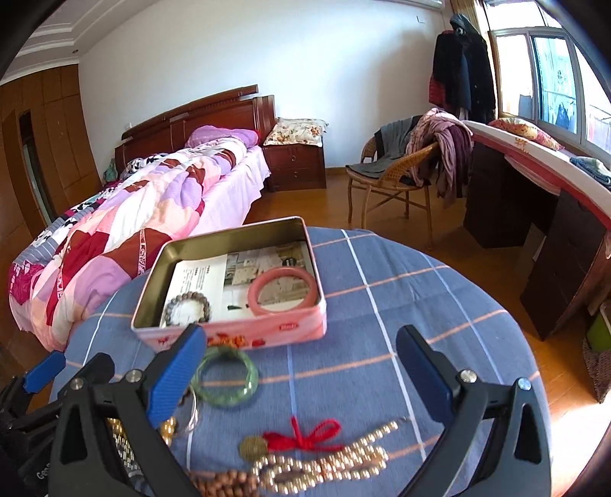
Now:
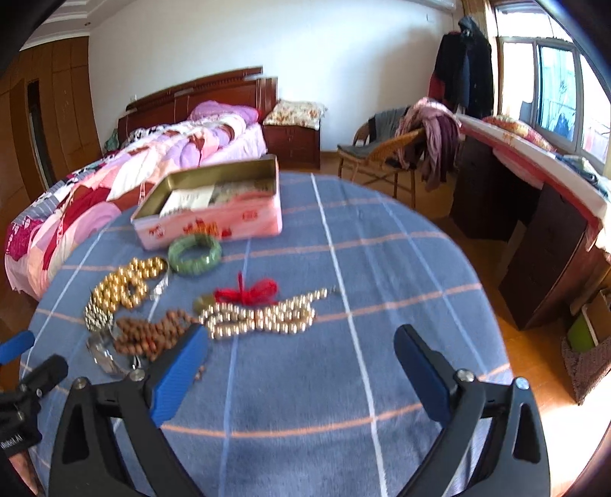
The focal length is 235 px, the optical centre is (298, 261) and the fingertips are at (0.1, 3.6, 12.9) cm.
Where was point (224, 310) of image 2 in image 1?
[282, 462]
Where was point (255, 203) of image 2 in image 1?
[294, 311]
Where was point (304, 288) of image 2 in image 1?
[369, 419]
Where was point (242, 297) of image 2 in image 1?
[300, 444]
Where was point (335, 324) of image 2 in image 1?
[409, 459]
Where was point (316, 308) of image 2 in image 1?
[387, 446]
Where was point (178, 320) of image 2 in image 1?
[233, 486]
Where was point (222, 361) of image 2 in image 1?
out of view
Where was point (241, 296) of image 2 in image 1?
[300, 444]
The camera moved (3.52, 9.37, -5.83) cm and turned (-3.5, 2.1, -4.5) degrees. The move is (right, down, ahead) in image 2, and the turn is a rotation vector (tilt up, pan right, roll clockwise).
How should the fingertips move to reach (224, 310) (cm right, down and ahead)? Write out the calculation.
In image 1: (282, 462)
Lens distortion: too large to triangulate
Depth: about 18.7 cm
Right of the camera: about -6.2 cm
Down from the camera: about 4.1 cm
Offset = (right, down, depth) - fingertips = (-6.2, 4.1, 18.7) - (0.1, 3.6, 12.9) = (-6.3, 0.5, 5.8) cm
Between the fingers? no
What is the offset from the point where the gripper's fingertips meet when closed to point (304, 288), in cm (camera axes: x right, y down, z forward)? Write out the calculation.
In image 1: (369, 419)
Lens distortion: too large to triangulate
Depth: about 21.2 cm
Right of the camera = (x - centre x) * depth / focal length = (304 - 298) * 21.2 / 235 = 0.5 cm
Down from the camera = (y - centre y) * depth / focal length = (288 - 261) * 21.2 / 235 = 2.4 cm
Offset = (right, down, depth) - fingertips = (0.5, 2.4, 21.2) - (0.1, 3.6, 12.9) = (0.4, -1.2, 8.3) cm
Between the fingers? no
